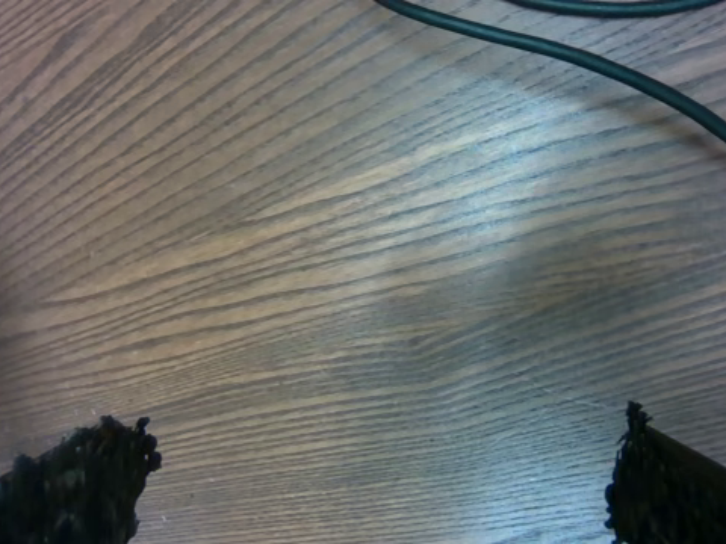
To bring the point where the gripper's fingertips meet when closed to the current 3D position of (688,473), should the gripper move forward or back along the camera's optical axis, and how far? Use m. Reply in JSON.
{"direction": "back", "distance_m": 0.023}

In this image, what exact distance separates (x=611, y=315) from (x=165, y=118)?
21.5 cm

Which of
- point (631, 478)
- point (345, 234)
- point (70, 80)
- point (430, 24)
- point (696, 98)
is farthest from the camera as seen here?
point (70, 80)

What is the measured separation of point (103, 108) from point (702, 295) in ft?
0.911

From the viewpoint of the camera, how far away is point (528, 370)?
0.192 meters

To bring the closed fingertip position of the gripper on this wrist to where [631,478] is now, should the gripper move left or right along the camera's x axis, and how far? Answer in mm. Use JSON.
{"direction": "right", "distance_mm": 46}

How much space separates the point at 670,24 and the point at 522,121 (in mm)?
56

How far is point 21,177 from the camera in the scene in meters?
0.274

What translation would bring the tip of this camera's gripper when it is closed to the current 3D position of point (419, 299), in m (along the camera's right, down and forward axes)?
(0.020, -0.023, 0.110)

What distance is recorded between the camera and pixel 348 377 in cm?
22.1

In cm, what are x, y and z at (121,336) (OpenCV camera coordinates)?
(-12.7, 3.4, 26.4)

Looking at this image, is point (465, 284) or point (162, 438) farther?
point (162, 438)

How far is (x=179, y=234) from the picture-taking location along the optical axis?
0.243m

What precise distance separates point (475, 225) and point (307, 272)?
0.253 ft

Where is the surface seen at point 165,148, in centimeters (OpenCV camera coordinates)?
(-9.5, -5.9, 23.9)

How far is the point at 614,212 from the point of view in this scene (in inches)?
6.85

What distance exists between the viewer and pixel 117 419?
274 mm

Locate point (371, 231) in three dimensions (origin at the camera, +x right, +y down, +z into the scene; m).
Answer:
(0.004, -0.017, 0.208)

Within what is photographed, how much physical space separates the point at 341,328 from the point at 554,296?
3.58 inches

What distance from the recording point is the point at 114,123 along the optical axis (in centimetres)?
24.8

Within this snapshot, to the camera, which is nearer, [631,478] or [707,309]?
[631,478]

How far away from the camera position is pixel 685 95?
0.161m

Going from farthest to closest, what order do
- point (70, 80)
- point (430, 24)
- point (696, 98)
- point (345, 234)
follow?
point (70, 80) > point (345, 234) > point (430, 24) > point (696, 98)

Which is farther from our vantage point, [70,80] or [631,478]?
[70,80]

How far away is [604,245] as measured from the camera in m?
0.177

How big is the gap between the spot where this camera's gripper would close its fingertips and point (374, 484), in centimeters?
14.3

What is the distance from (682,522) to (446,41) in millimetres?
172
